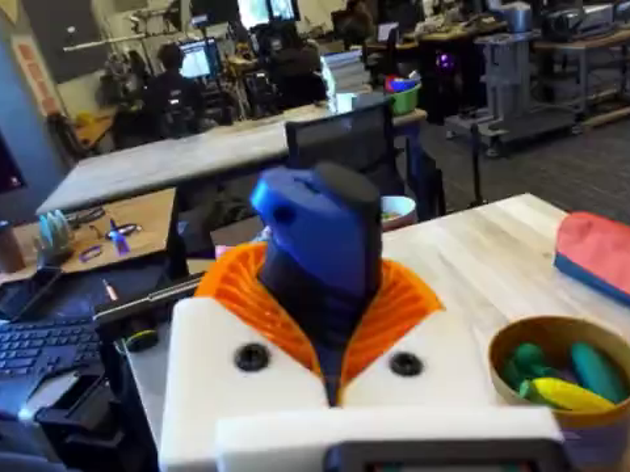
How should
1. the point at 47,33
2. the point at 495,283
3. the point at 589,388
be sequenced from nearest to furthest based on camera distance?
1. the point at 589,388
2. the point at 495,283
3. the point at 47,33

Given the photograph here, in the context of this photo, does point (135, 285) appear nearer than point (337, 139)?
Yes

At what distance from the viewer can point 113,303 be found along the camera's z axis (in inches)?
11.84

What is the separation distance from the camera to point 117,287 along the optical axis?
0.954 m

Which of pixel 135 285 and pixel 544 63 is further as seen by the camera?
pixel 544 63

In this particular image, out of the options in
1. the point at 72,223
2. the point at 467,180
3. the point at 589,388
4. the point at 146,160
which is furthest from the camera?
the point at 467,180

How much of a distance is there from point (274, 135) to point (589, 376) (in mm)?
2191

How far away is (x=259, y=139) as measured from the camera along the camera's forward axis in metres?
2.485

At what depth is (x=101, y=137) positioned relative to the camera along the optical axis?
13.308 feet

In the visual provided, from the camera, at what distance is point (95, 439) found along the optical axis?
0.375 m

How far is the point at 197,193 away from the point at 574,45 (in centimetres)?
338.4

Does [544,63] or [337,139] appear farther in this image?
[544,63]

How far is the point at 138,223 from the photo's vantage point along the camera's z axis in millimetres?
1680

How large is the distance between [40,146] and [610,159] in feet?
12.349

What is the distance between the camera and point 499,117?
4.060 m

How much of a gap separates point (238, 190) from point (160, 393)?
2792mm

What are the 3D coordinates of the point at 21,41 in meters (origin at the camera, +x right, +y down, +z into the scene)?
(-1.746, -1.164, 2.879)

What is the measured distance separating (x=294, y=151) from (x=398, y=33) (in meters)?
3.672

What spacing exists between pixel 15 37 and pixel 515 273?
3145 mm

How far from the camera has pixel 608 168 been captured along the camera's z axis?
3.273 metres

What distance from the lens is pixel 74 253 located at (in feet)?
5.073

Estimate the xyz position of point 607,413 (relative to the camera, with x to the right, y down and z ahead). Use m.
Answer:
(0.247, 0.151, 0.402)

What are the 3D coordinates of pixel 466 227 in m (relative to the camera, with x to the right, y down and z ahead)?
(0.305, -0.017, 0.959)
